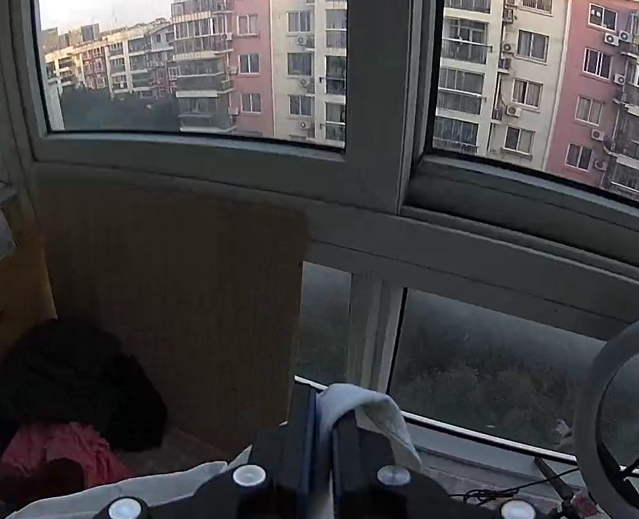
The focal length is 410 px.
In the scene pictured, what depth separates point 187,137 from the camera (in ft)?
1.535

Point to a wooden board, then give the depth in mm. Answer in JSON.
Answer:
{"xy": [177, 298], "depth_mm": 523}

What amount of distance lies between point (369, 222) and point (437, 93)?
0.497 ft

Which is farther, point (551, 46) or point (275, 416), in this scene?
point (275, 416)

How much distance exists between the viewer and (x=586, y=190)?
1.132ft

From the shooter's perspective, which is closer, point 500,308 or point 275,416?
point 500,308

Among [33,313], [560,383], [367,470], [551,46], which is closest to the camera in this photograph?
[367,470]

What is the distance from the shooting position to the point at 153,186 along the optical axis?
492 millimetres

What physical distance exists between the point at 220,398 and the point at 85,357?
0.252 meters

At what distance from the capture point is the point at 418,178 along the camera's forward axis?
402 mm

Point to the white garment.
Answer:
(361, 409)

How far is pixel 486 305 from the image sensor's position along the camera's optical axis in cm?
38.3

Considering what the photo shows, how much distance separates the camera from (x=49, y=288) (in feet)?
2.317

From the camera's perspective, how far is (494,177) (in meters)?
0.371

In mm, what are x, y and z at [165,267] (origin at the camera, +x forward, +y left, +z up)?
(513, 205, -9)

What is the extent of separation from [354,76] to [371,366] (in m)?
0.365

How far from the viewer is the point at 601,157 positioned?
0.329m

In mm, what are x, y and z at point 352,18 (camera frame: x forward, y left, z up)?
(319, -29, 219)

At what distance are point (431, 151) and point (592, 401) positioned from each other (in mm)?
311
